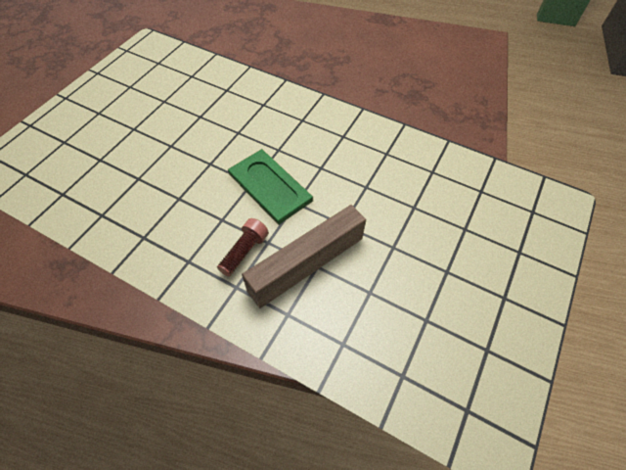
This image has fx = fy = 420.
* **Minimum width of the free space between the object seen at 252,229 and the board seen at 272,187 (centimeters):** 1.7
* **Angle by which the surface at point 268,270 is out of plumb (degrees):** 90
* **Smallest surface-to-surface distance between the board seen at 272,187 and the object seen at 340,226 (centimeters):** 4.2
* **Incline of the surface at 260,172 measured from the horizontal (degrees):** 0
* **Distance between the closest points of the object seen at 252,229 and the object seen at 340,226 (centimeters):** 1.7
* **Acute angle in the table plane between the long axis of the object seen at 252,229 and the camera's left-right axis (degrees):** 60
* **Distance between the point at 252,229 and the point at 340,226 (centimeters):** 8.2
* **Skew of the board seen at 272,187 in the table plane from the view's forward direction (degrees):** 42
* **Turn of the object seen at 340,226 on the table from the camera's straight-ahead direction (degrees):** 52
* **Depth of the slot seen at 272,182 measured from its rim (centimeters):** 0.5
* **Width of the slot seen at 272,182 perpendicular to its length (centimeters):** 2.3
